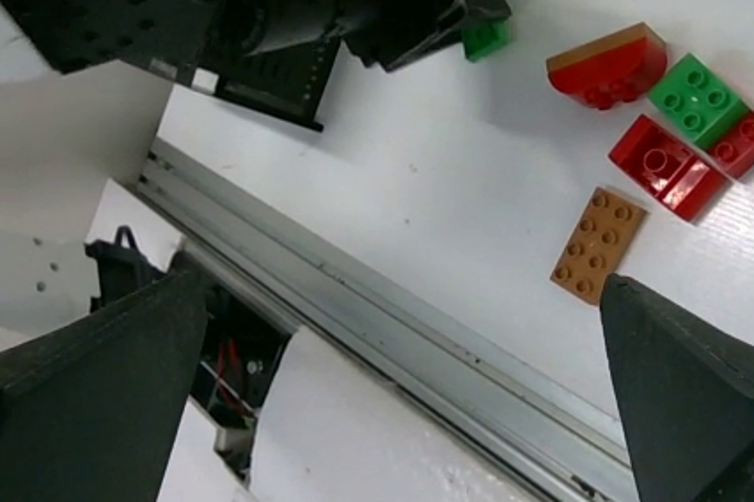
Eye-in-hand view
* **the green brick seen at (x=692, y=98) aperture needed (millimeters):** 31
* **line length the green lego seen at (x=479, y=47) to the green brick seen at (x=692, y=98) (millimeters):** 161
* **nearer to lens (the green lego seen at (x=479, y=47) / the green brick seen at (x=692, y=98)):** green brick
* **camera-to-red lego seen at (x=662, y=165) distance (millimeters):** 382
